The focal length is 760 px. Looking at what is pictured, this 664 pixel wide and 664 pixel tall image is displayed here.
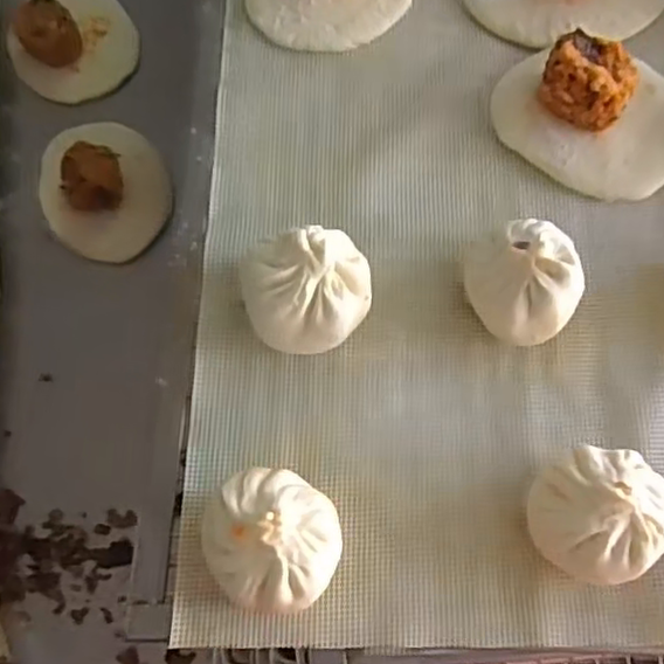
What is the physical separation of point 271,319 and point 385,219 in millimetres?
87

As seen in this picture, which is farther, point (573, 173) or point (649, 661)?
point (573, 173)

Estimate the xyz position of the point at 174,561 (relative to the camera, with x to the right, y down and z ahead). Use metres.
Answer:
(-0.065, 0.096, 0.311)

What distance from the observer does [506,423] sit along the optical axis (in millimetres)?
332

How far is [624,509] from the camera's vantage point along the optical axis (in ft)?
0.911

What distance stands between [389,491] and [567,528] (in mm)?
76

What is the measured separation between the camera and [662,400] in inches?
13.09

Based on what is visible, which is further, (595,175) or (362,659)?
(595,175)

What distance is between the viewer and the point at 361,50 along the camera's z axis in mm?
408

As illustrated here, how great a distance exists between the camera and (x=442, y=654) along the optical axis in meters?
0.299

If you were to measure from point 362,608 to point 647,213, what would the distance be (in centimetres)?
23.1

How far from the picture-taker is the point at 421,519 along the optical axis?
1.041 ft

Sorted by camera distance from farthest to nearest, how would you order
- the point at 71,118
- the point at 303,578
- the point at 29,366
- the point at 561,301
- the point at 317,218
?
the point at 71,118 > the point at 29,366 > the point at 317,218 > the point at 561,301 > the point at 303,578

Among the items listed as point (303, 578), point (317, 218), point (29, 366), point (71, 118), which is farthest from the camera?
point (71, 118)

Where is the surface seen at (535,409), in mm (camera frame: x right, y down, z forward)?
(92, 35, 335)

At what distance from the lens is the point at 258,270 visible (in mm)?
322

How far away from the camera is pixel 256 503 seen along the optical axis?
0.929 feet

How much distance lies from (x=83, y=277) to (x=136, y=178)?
7.6 cm

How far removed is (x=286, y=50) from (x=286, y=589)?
0.272 meters

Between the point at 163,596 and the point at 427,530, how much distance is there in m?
0.113

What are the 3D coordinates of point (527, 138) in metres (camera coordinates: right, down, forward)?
(0.098, -0.095, 0.383)

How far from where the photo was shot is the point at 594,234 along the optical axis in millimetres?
367
